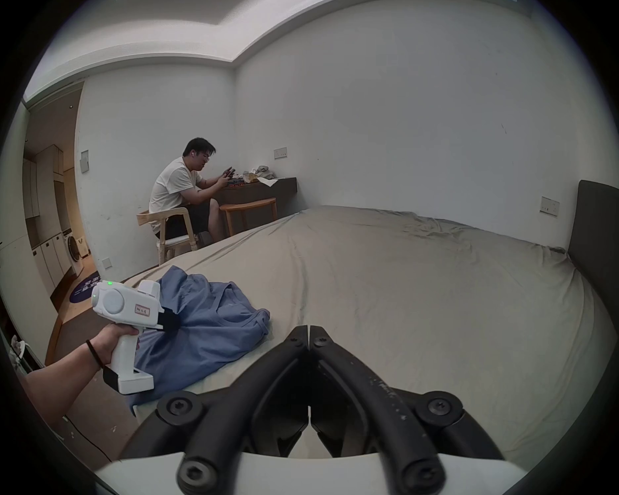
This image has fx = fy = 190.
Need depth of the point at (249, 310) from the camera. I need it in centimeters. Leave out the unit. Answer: 40.2
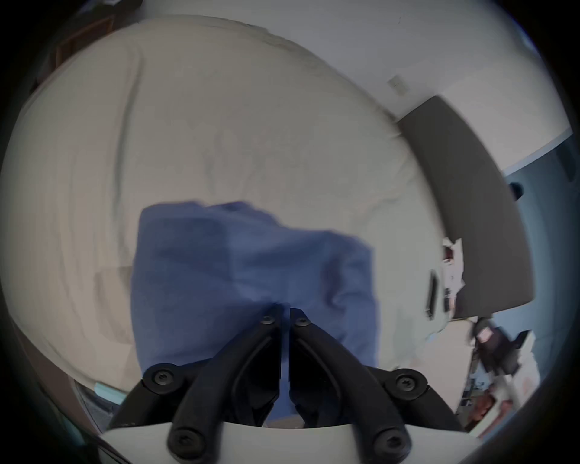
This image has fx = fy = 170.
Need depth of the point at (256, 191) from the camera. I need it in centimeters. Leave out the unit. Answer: 19.0
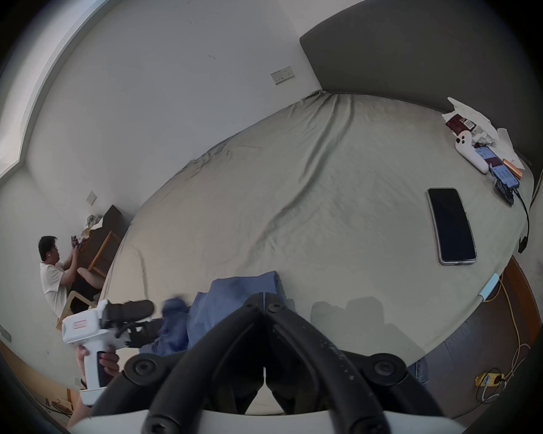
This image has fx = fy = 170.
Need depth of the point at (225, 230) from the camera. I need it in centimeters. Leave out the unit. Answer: 46.3
